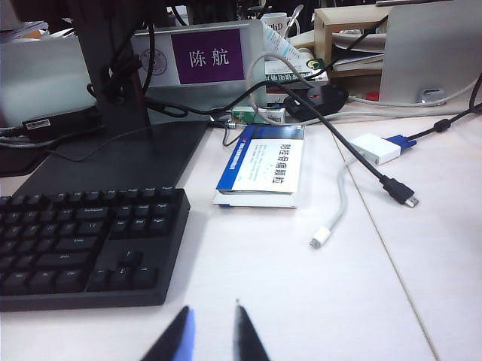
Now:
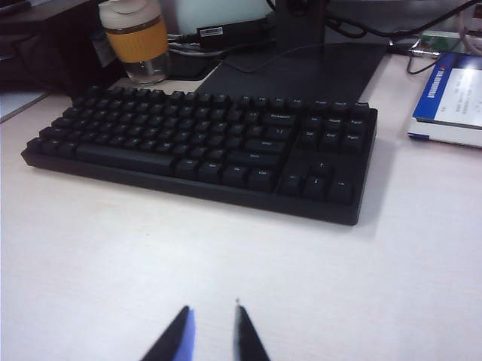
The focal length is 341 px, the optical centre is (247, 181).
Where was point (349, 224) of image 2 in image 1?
[157, 304]
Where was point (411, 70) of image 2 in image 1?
[225, 142]
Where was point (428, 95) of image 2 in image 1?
[230, 167]
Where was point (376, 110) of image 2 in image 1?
[182, 190]
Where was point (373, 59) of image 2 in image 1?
[195, 136]
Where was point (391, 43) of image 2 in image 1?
[211, 119]
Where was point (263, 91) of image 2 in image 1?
[92, 179]
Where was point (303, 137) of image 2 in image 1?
[116, 227]
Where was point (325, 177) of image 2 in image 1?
[131, 265]
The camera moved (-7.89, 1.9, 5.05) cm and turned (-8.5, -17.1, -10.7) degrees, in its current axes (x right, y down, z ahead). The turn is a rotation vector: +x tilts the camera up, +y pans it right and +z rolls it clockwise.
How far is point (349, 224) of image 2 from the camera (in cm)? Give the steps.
Same point in image 1: (157, 304)
Lens distortion: small
Without the rotation = (157, 304) rotated by (8.5, 17.1, 10.7) degrees = (247, 238)
Parallax in x = 247 - 349 = -102 px
Pixels from centre = 247 - 247 = 0 px
Depth = (focal length * move right - pixels from centre * move ahead) / parallax = (341 * (-7.89) - 0 * 5.05) / (-102) = (-2690.49 - 0) / (-102) = -2690.49 / (-102) = 26.4 cm
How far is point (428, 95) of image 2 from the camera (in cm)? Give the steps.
Same point in image 1: (230, 167)
Lens distortion: small
Without the rotation = (230, 167) rotated by (8.5, 17.1, 10.7) degrees = (342, 121)
Parallax in x = 342 - 428 = -86 px
Pixels from centre = 342 - 247 = 95 px
Depth = (focal length * move right - pixels from centre * move ahead) / parallax = (341 * (-7.89) - 95 * 5.05) / (-86) = (-2690.49 - 479.75) / (-86) = -3170.24 / (-86) = 36.9 cm
